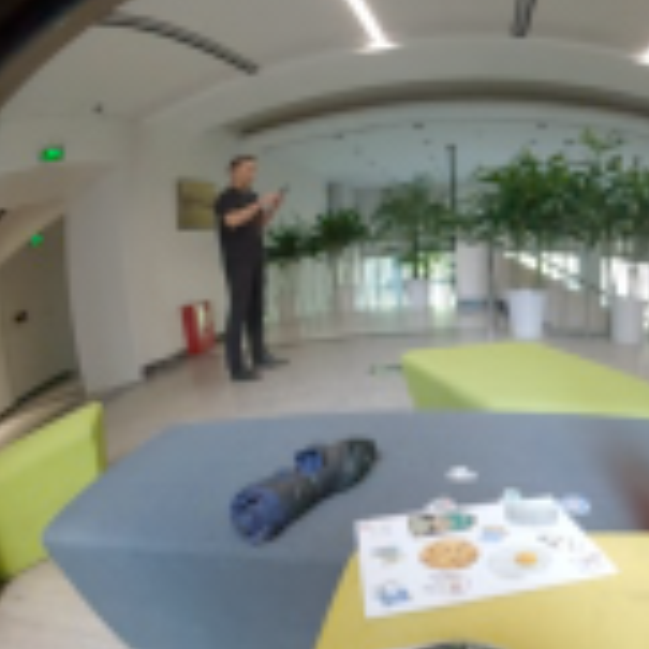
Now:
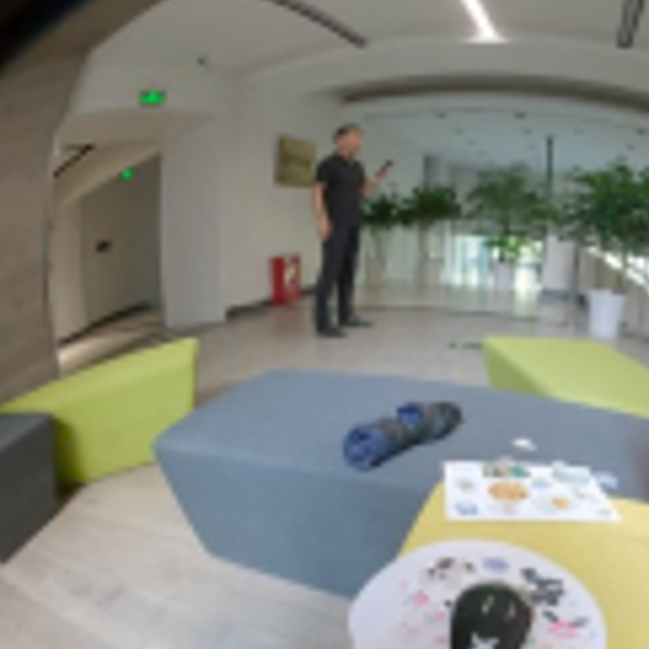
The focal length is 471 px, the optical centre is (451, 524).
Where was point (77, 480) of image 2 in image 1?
[0, 576]
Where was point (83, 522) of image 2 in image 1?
[10, 624]
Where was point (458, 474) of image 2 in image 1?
[376, 540]
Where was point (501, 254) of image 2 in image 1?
[413, 271]
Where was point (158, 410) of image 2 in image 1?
[65, 489]
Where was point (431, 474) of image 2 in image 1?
[345, 541]
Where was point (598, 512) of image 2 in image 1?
[581, 563]
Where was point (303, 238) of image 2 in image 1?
[211, 282]
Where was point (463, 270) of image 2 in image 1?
[377, 293]
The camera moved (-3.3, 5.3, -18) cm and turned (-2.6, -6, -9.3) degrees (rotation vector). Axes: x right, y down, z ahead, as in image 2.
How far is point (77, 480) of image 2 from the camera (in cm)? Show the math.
Match in image 1: (0, 576)
Lens distortion: too large to triangulate
Depth by eye ≈ 138.3 cm
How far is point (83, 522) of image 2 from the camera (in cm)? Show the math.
Match in image 1: (10, 624)
Lens distortion: too large to triangulate
Depth by eye ≈ 120.8 cm
